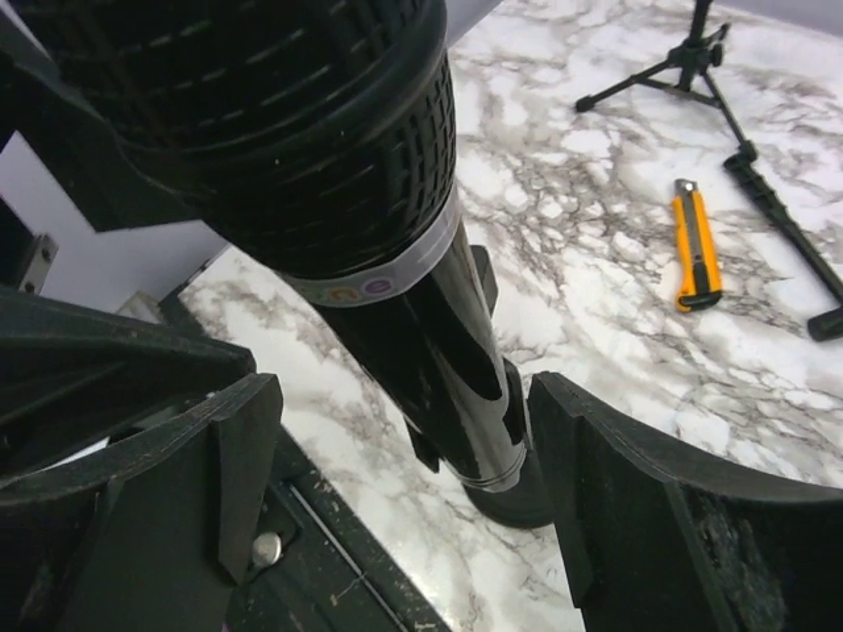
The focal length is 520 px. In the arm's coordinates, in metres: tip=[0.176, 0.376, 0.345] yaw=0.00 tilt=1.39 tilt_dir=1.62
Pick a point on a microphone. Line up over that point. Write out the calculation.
Microphone: at (294, 119)
Where the gripper would land: (403, 387)
Error right in the picture ≈ 0.011 m (measured parallel to the ground, though from here the point appears left of the landing spot)
Error up in the picture ≈ 0.003 m
Picture right, in the arm's axes = (cos(yaw), sin(yaw)) = (cos(0.00), sin(0.00)) = (1.000, 0.000)
Picture up, in the arm's axes = (-sin(yaw), cos(yaw)) = (0.000, 1.000)
Move = error right × picture right + error up × picture up = 0.011 × (1.000, 0.000) + 0.003 × (0.000, 1.000) = (0.011, 0.003) m
Target = tip + move = (0.176, 0.376) + (0.011, 0.003) = (0.187, 0.379) m
Distance to move = √(0.011² + 0.003²) = 0.011 m
Lined up before the move (within 0.02 m)? 0.011 < 0.02, so yes
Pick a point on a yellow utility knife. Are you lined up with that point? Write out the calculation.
Yellow utility knife: at (701, 290)
Where the gripper would land: (403, 387)
Error right in the picture ≈ 0.182 m
Error up in the picture ≈ 0.186 m
Picture right, in the arm's axes = (cos(yaw), sin(yaw)) = (cos(0.00), sin(0.00)) = (1.000, 0.000)
Picture up, in the arm's axes = (-sin(yaw), cos(yaw)) = (0.000, 1.000)
Move = error right × picture right + error up × picture up = 0.182 × (1.000, 0.000) + 0.186 × (0.000, 1.000) = (0.182, 0.186) m
Target = tip + move = (0.176, 0.376) + (0.182, 0.186) = (0.358, 0.562) m
Distance to move = √(0.182² + 0.186²) = 0.260 m
Lined up (within 0.02 m)? 0.260 ≥ 0.02, so no
